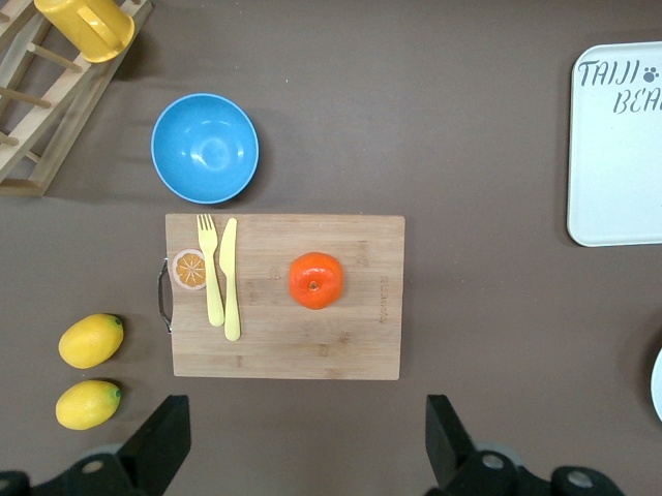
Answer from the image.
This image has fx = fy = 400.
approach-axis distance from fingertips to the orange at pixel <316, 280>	33.8 centimeters
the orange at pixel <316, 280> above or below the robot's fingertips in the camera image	above
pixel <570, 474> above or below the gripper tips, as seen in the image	below
